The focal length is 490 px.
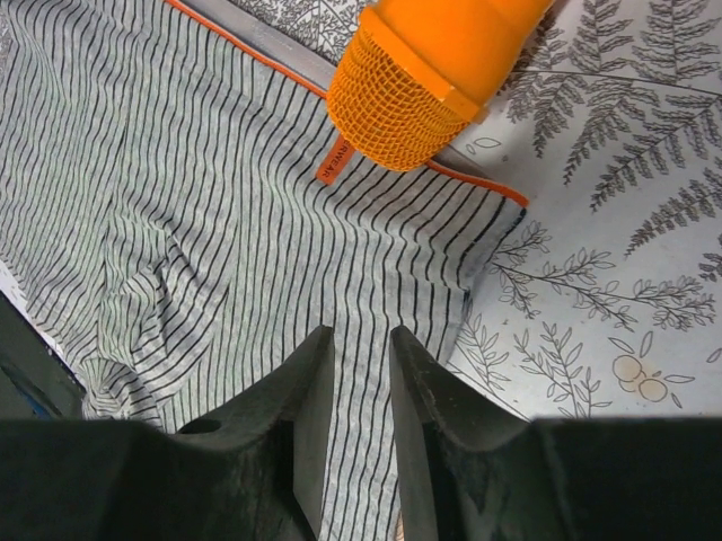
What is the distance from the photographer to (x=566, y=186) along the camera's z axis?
163 mm

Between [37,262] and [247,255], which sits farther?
[37,262]

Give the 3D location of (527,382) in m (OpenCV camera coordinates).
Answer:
(0.063, 0.043, 0.184)

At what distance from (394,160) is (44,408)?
37.3cm

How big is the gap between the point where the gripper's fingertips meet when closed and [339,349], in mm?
77

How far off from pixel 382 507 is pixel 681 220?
6.95 inches

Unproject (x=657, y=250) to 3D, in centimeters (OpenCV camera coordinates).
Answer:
(9.4, -0.6, 15.4)

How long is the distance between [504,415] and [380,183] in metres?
0.131

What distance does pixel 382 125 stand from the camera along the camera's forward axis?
146 mm

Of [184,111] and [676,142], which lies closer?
[676,142]

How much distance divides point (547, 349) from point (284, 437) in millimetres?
134

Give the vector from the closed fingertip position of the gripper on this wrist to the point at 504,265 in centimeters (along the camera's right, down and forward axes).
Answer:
(5.3, -2.2, 3.0)

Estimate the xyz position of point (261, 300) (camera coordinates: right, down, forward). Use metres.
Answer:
(-0.050, 0.015, 0.243)

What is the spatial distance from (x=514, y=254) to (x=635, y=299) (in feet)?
0.137

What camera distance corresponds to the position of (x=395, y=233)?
7.79 inches

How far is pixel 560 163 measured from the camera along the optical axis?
0.534ft

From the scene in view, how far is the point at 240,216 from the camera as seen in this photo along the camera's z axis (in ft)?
0.782

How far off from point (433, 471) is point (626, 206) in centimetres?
13.1

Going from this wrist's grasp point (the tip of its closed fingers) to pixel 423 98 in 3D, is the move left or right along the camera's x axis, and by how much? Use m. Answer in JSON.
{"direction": "right", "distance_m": 0.018}

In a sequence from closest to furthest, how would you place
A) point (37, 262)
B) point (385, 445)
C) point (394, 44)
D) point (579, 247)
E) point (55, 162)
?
1. point (394, 44)
2. point (579, 247)
3. point (385, 445)
4. point (55, 162)
5. point (37, 262)

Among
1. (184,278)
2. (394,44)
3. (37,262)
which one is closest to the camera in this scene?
(394,44)

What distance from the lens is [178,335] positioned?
0.279 meters

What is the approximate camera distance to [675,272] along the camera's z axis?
153mm

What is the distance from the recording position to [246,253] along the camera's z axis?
24.0 centimetres

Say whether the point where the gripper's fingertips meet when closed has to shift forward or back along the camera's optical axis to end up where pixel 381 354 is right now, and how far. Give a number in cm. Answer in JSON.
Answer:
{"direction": "forward", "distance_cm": 6.4}

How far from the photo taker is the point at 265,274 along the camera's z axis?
23.8 cm

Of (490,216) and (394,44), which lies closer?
(394,44)
